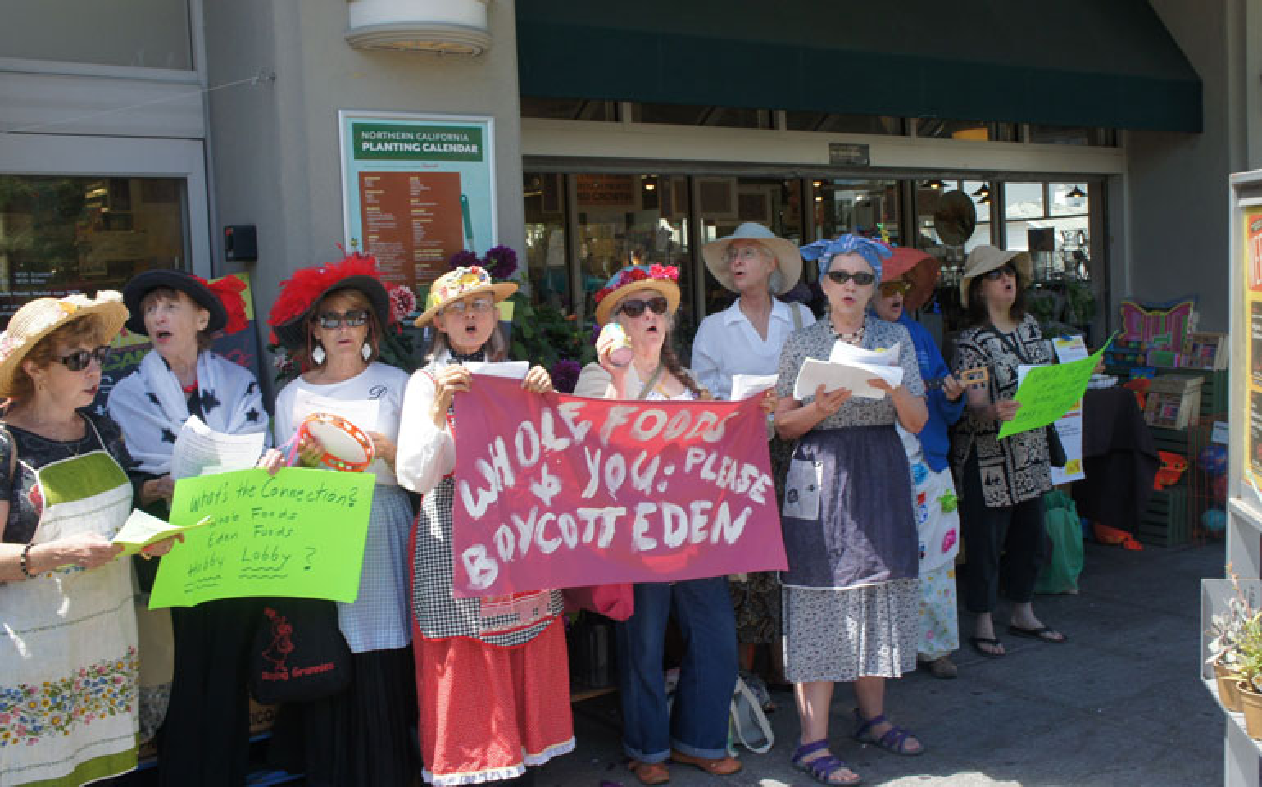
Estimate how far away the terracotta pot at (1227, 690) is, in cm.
335.5
